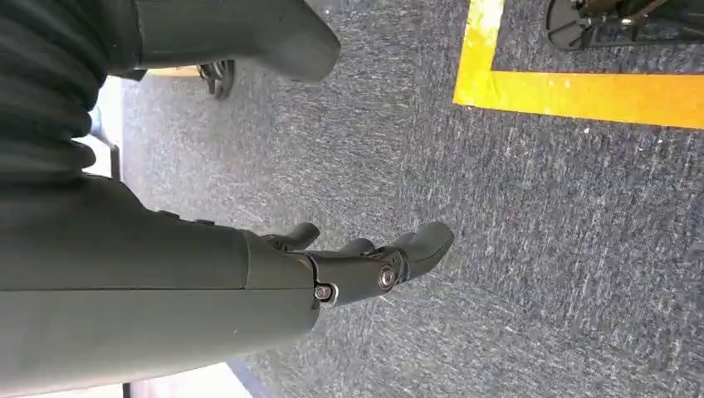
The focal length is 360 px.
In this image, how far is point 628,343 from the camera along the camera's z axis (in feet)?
1.597

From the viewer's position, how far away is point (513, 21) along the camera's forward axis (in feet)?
1.774

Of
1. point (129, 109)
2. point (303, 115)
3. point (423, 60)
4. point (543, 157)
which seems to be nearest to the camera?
point (543, 157)

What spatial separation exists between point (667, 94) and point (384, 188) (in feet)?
1.515

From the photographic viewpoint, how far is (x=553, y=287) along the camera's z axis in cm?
54.5

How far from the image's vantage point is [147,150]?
71.80 inches

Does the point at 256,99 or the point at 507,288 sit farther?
the point at 256,99

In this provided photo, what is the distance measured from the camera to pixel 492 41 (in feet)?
1.853

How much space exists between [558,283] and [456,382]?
289mm

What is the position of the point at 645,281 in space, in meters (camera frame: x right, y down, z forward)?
(0.383, 0.105, 0.465)

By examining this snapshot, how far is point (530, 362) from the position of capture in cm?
58.2

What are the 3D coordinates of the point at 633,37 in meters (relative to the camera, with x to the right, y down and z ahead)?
(0.342, -0.201, 0.434)

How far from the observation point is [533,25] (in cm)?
52.2

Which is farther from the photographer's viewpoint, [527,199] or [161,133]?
[161,133]

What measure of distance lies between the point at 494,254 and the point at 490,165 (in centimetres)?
14.9

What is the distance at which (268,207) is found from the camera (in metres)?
1.079

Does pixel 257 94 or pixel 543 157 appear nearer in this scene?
pixel 543 157

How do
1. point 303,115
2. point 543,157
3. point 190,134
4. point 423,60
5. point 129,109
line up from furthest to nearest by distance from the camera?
point 129,109, point 190,134, point 303,115, point 423,60, point 543,157

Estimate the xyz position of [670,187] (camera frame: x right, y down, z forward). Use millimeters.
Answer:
(391, -17, 437)

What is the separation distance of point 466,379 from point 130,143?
2.124m

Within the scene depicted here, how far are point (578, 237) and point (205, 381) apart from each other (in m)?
1.631

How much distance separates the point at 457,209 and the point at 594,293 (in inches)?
9.36

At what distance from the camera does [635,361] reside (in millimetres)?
483
